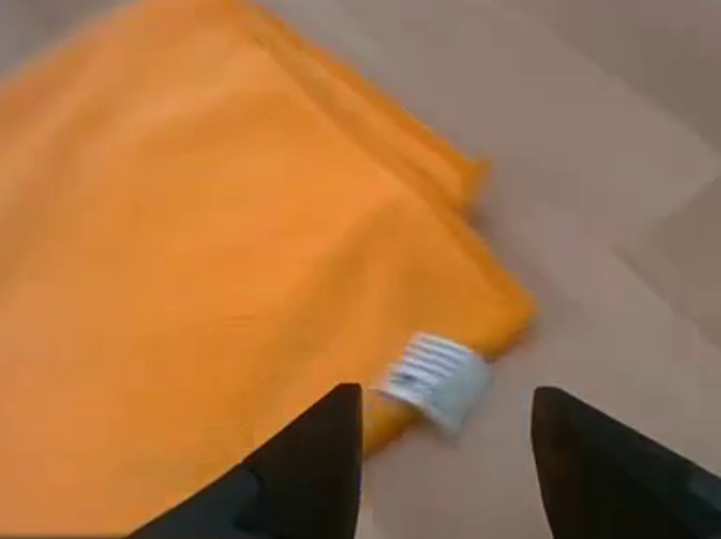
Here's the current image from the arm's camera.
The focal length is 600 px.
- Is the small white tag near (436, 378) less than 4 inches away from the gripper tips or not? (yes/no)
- Yes.
